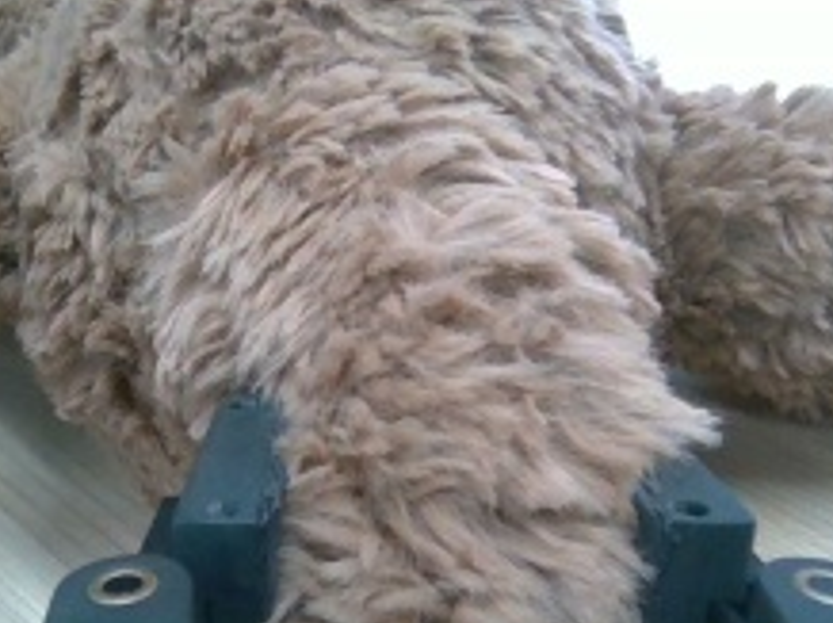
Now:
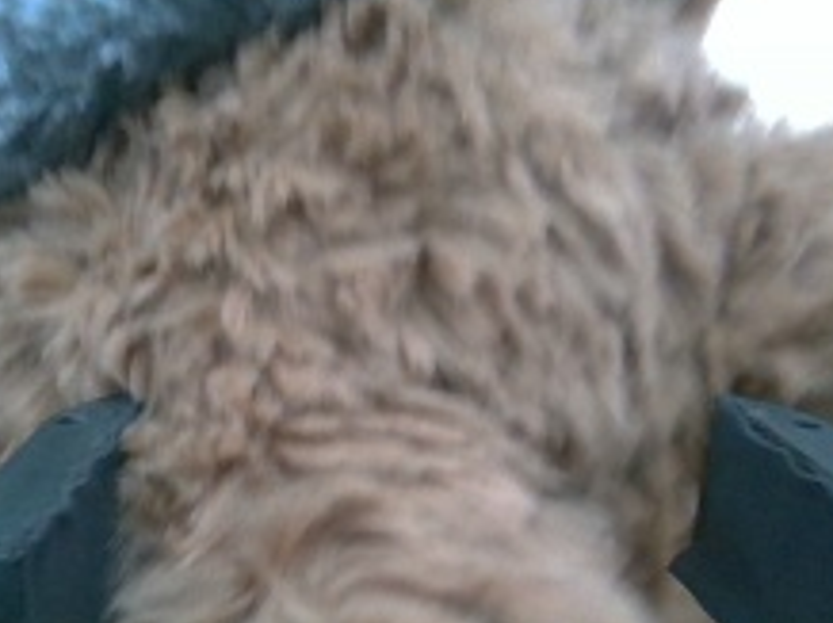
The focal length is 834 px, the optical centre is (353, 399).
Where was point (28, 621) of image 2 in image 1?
on the gripper
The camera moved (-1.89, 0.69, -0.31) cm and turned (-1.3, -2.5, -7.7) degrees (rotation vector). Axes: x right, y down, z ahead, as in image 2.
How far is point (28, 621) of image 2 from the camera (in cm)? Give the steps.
In image 1: it moves with the camera, so can't triangulate
Depth ≈ 6.8 cm
